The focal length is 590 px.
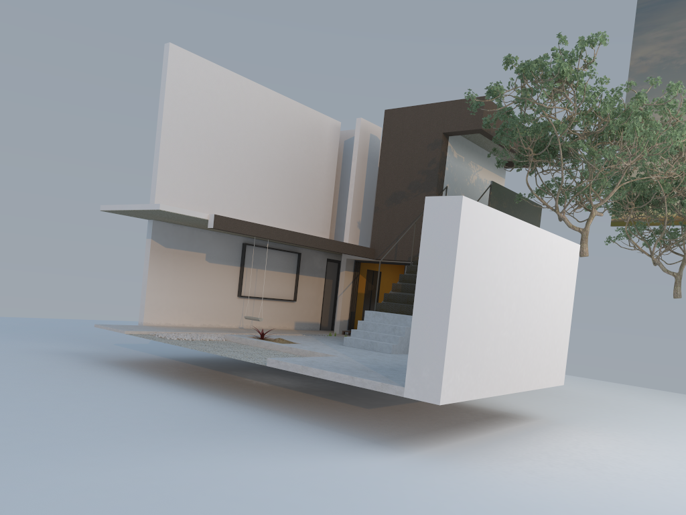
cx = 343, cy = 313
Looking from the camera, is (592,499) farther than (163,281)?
No

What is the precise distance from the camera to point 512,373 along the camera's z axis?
820cm

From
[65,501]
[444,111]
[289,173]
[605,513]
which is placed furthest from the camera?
[289,173]

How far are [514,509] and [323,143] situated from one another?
12.5 meters

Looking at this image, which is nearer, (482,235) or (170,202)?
(482,235)

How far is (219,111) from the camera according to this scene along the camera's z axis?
13.2 m

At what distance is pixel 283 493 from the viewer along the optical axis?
511cm

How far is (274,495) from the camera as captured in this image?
5.06 metres

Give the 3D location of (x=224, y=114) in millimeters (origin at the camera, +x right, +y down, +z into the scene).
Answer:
(-2657, -4471, 13292)

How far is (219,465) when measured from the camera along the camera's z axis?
226 inches

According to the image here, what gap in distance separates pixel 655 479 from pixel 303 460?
4.14 meters

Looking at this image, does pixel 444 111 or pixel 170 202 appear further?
pixel 444 111

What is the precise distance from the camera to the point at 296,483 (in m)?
5.42

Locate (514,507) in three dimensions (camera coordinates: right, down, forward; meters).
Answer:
(1.56, 1.77, 5.38)

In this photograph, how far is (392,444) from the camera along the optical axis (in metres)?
7.24

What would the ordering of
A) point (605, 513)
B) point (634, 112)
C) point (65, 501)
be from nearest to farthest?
point (65, 501), point (605, 513), point (634, 112)

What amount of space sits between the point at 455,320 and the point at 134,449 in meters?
3.71

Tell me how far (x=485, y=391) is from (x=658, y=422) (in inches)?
215

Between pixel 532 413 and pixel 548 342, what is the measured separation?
6.55 feet

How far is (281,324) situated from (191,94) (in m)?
5.89

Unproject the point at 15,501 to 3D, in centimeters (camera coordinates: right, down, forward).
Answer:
(-241, 138, 435)

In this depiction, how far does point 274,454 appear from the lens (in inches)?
247

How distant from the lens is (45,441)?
5.90 m
